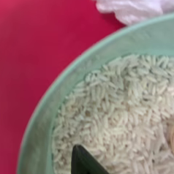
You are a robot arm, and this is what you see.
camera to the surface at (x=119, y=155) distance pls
11.7 centimeters
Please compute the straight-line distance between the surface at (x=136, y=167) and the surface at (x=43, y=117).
4.8 centimeters
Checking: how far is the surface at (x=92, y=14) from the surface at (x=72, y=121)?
5.5 centimeters
